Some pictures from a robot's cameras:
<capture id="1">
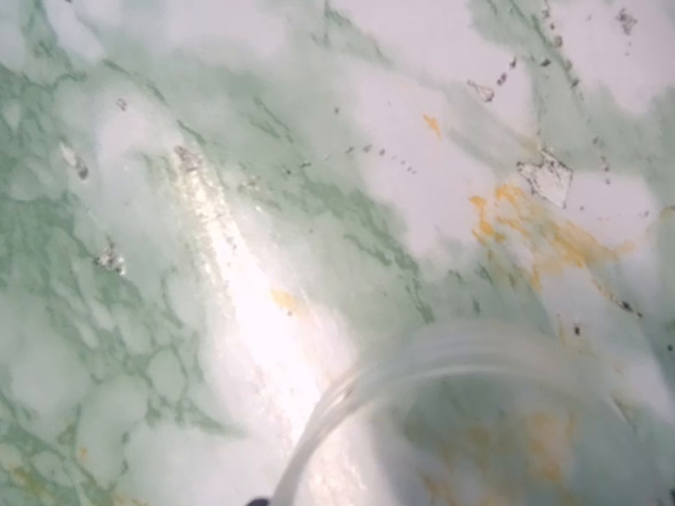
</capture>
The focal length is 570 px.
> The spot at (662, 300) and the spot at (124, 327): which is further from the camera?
the spot at (124, 327)
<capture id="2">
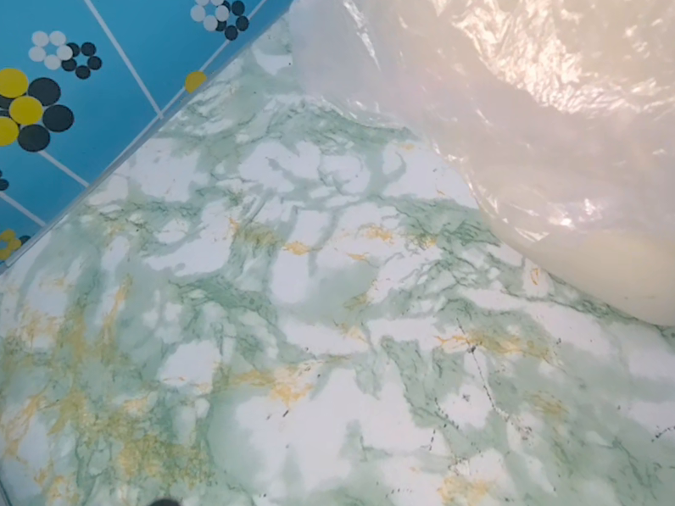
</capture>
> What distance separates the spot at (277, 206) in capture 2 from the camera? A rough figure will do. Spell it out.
nineteen inches
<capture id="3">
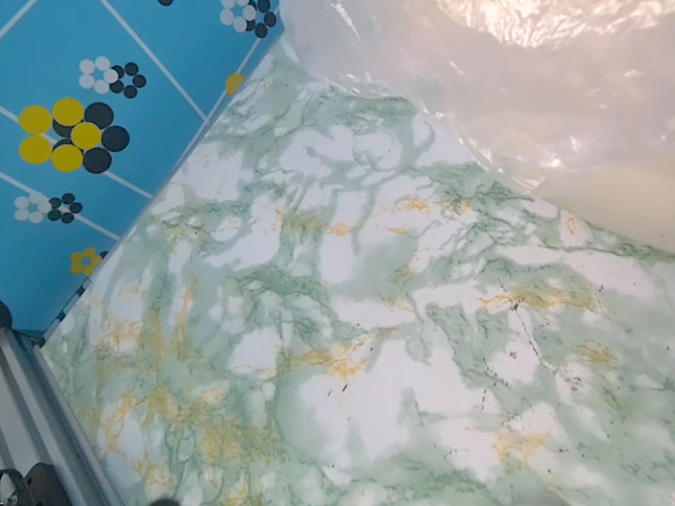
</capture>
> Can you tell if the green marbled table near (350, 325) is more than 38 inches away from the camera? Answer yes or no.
no
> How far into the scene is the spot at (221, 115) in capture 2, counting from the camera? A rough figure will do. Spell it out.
twenty-three inches
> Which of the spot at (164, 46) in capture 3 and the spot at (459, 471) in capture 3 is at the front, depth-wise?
the spot at (459, 471) in capture 3
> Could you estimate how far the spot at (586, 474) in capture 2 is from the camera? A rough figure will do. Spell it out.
eleven inches
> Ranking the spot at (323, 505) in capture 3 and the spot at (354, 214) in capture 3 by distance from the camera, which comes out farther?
the spot at (354, 214) in capture 3
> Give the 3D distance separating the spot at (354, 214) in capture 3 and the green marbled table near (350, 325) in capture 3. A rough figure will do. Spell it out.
three inches
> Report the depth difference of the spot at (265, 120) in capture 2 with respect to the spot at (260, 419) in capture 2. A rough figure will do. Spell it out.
seven inches
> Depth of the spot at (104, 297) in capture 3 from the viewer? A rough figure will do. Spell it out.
twenty-four inches
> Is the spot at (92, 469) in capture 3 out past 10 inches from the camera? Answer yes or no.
yes
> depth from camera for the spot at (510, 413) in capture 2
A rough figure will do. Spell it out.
thirteen inches
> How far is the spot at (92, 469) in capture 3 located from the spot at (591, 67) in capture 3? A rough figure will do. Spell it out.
nineteen inches
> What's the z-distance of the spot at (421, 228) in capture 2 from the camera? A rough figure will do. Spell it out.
sixteen inches
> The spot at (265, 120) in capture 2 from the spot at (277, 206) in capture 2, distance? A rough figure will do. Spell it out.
four inches
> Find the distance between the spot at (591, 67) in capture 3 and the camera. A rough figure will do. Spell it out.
five inches
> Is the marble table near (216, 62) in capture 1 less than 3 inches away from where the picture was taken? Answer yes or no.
no
